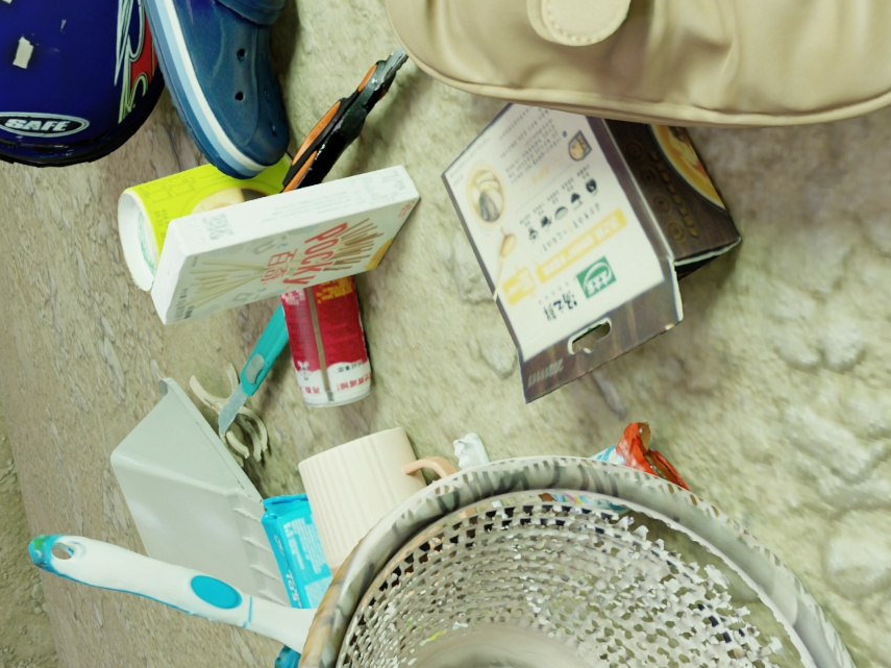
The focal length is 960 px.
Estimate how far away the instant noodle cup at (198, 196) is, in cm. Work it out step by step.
Endpoints: (129, 273), (287, 154)
Physical span ≈ 15.1 cm
Span in pixels = √((287 − 129)² + (273 − 154)²) = 198 px
Distance = focal length × physical span ÷ span in pixels = 960 × 15.1 ÷ 198 = 73.2 cm
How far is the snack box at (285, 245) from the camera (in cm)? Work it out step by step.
Endpoints: (155, 277), (416, 205)
Physical span ≈ 16.5 cm
Span in pixels = √((416 − 155)² + (277 − 205)²) = 271 px
Distance = focal length × physical span ÷ span in pixels = 960 × 16.5 ÷ 271 = 58.5 cm
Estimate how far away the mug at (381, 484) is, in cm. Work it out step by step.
Endpoints: (321, 547), (475, 434)
Physical span ≈ 12.8 cm
Span in pixels = √((475 − 321)² + (547 − 434)²) = 191 px
Distance = focal length × physical span ÷ span in pixels = 960 × 12.8 ÷ 191 = 64.3 cm
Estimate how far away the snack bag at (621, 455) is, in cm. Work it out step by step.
Endpoints: (541, 498), (650, 427)
Physical span ≈ 6.5 cm
Span in pixels = √((650 − 541)² + (498 − 427)²) = 130 px
Distance = focal length × physical span ÷ span in pixels = 960 × 6.5 ÷ 130 = 48.0 cm
